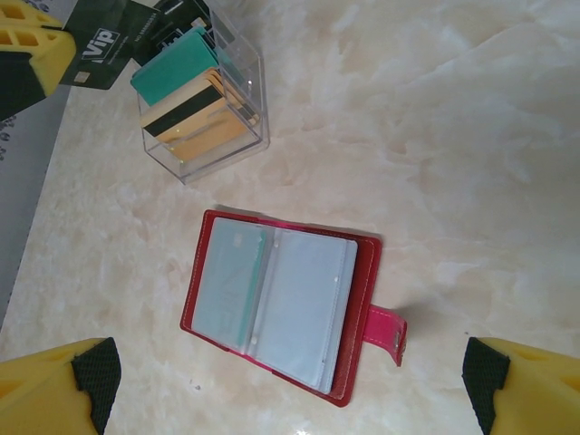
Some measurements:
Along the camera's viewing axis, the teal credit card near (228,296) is 0.27 m out.
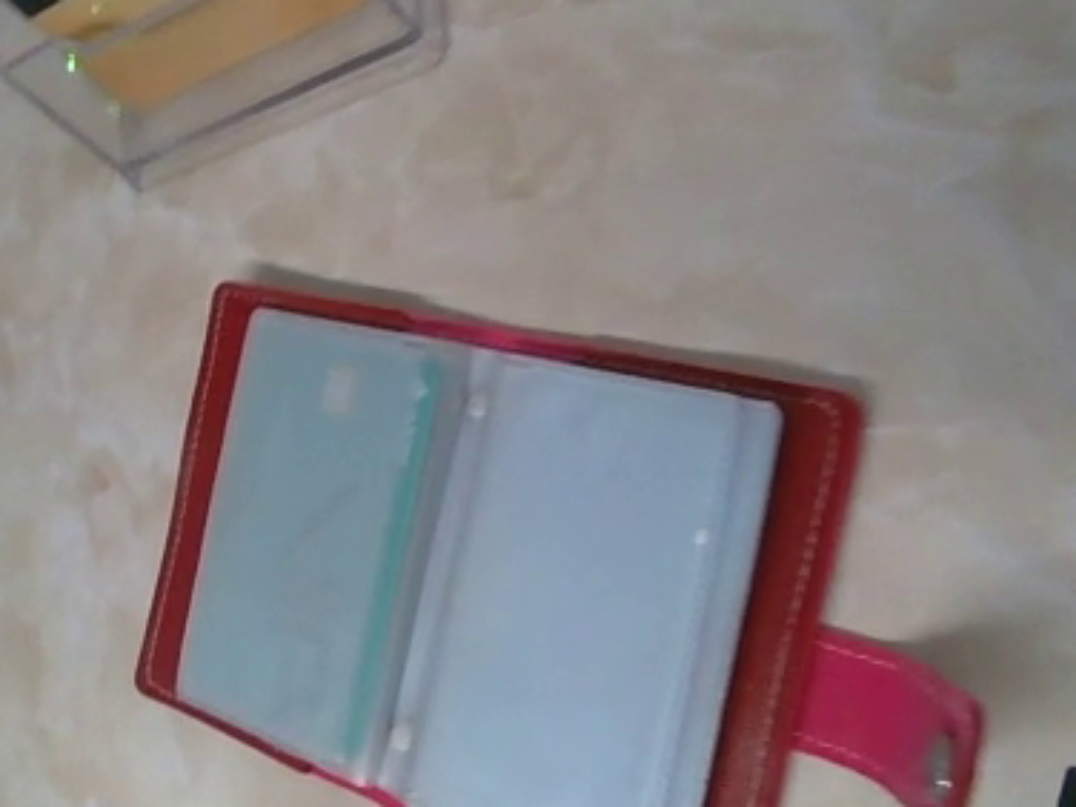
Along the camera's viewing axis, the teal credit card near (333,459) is 0.25 m out.
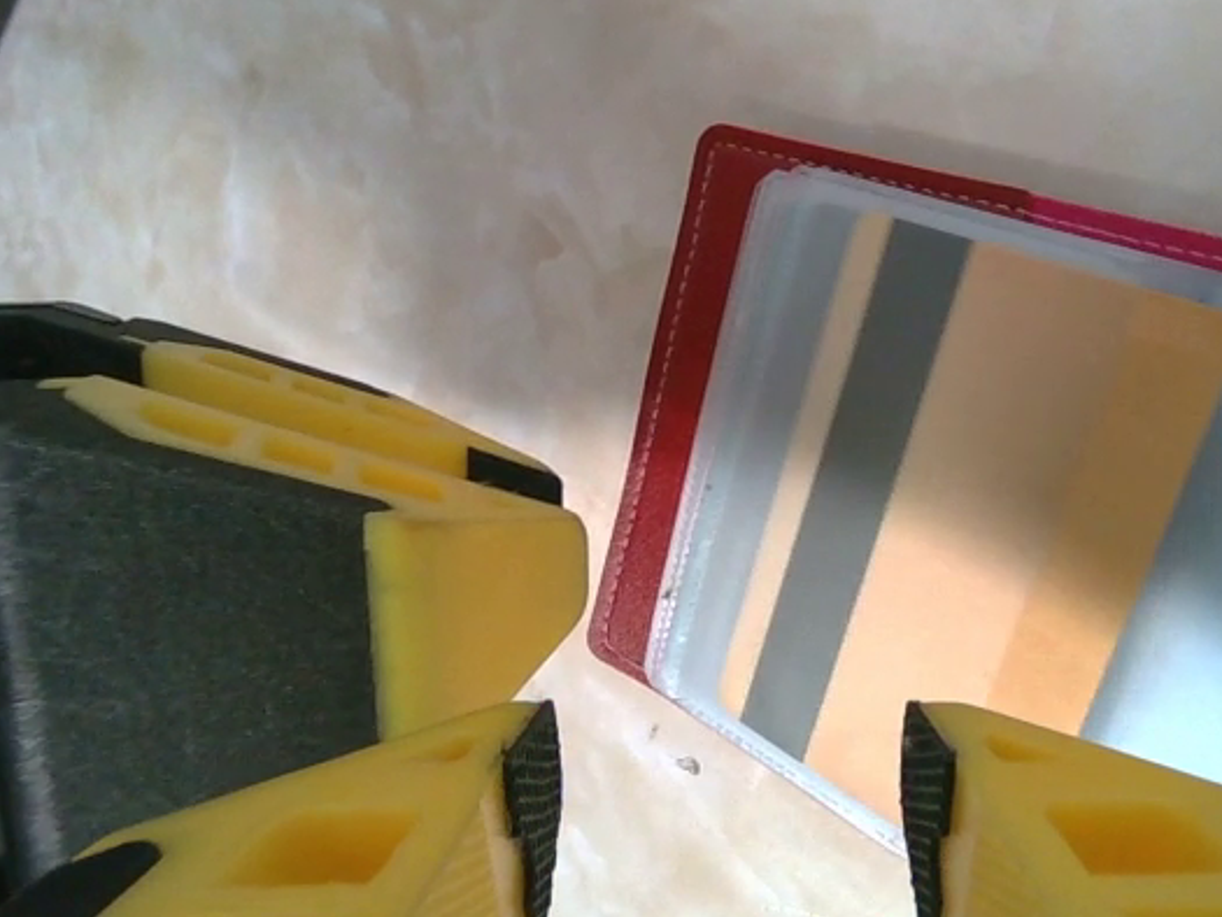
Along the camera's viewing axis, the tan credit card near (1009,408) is 0.13 m out.
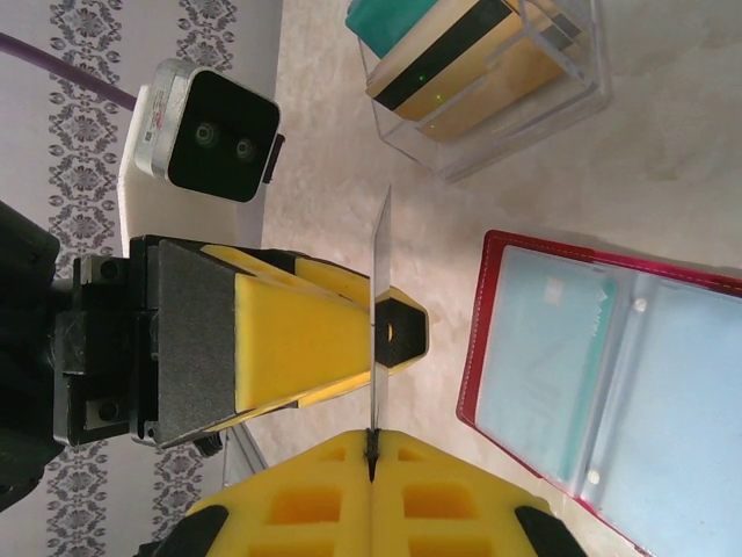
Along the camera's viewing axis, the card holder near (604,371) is 0.17 m out.
